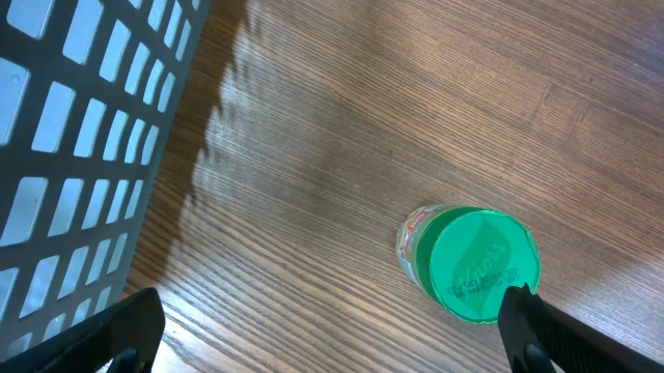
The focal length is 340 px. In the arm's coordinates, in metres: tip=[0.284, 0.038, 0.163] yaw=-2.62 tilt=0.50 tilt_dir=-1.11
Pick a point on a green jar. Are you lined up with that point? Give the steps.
Green jar: pixel (467, 250)
Where the gripper would land: (323, 239)
Offset right in the picture ≈ 0.081 m
Offset up in the picture ≈ 0.003 m
Picture right, in the arm's axes = (cos(yaw), sin(yaw)) = (cos(-2.62), sin(-2.62)) = (-0.867, -0.498)
Picture up, in the arm's axes = (-sin(yaw), cos(yaw)) = (0.498, -0.867)
Move = offset right · picture right + offset up · picture up = 0.081 · (-0.867, -0.498) + 0.003 · (0.498, -0.867) = (-0.069, -0.043) m
Target = tip + move = (0.284, 0.038) + (-0.069, -0.043) = (0.215, -0.005) m
Distance to move = √((-0.069)² + (-0.043)²) = 0.081 m
Lined up (within 0.02 m)? 0.081 ≥ 0.02, so no
